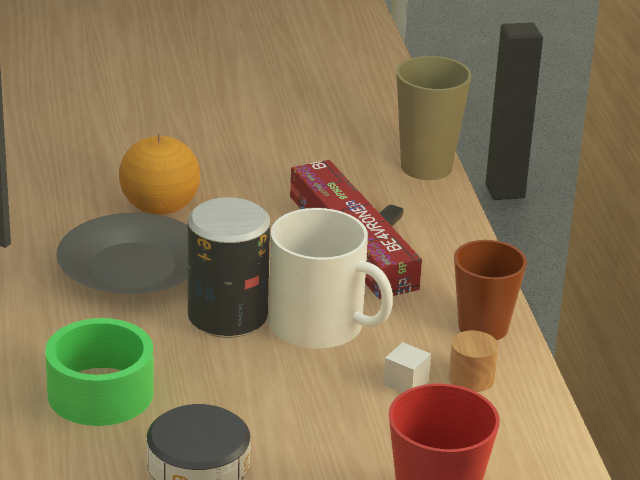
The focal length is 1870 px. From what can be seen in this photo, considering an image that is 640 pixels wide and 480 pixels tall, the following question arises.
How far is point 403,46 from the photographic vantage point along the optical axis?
2.235 m

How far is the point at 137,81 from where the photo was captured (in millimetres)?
2133

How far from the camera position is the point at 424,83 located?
197.4cm

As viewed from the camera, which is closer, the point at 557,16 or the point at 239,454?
the point at 239,454

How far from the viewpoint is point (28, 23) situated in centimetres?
224.9

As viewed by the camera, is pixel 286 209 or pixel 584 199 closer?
pixel 286 209

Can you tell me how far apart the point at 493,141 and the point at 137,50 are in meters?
1.324

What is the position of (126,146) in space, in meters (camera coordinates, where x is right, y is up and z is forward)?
(-0.207, 0.100, 2.005)

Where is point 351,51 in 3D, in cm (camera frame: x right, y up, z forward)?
(3.7, 22.3, 221.8)

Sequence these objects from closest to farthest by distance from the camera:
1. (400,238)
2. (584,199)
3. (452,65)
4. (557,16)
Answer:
(400,238) < (452,65) < (584,199) < (557,16)

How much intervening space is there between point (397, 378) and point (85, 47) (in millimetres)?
739

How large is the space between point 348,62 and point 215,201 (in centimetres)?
53.6

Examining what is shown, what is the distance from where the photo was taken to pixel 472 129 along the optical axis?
367.4cm

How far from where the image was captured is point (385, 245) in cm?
178.8

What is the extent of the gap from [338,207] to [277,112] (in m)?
0.271

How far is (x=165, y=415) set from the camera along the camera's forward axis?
1.553 metres

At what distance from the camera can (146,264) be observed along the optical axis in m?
1.803
